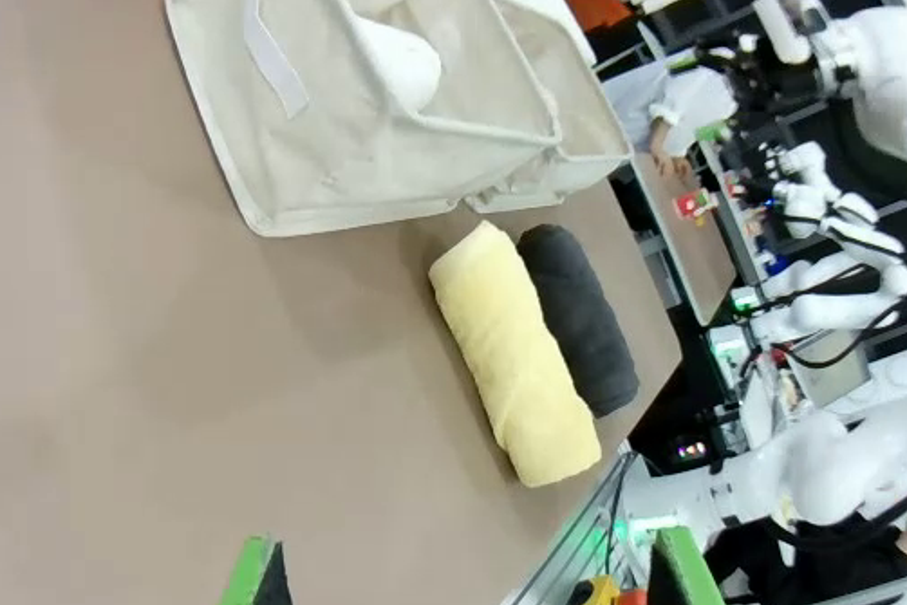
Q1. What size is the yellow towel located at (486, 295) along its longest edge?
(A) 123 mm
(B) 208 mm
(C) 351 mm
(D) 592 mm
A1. (B)

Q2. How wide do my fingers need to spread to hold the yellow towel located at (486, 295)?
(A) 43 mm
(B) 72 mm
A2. (B)

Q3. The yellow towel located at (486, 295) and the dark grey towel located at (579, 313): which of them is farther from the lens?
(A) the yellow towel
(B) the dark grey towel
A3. (B)

